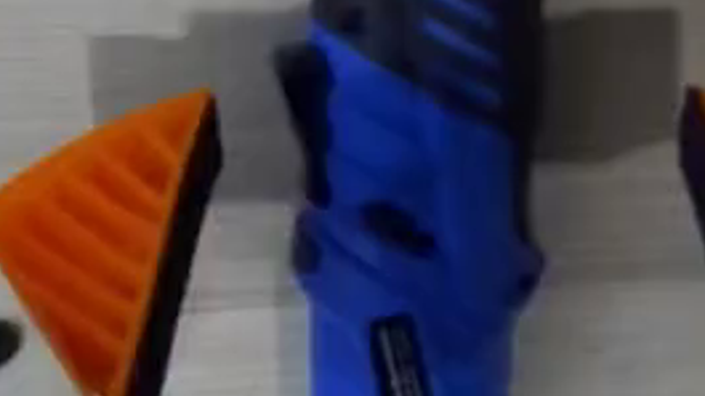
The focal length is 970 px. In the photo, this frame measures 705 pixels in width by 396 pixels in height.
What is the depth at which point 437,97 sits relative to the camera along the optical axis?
0.185 m

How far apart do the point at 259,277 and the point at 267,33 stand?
63mm

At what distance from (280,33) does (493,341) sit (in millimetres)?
83

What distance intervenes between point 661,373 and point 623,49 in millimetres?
93

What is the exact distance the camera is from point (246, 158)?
23.2 centimetres

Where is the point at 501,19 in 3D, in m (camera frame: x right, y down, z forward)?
(0.028, -0.034, 0.181)

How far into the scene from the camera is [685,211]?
0.239 m

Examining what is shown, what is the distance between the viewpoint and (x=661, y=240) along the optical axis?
0.242m

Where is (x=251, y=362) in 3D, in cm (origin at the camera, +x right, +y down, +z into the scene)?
(-2.5, 4.2, 25.8)

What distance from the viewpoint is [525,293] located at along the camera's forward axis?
21.3 cm

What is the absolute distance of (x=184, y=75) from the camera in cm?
22.3

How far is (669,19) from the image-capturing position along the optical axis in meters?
0.216

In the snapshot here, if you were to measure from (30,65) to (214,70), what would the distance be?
0.040 metres

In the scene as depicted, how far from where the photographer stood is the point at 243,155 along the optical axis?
23.2 centimetres

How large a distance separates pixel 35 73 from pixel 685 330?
0.173 m

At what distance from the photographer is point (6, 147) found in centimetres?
23.2

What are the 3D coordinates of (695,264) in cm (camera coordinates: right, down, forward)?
(8.8, 1.7, 24.5)
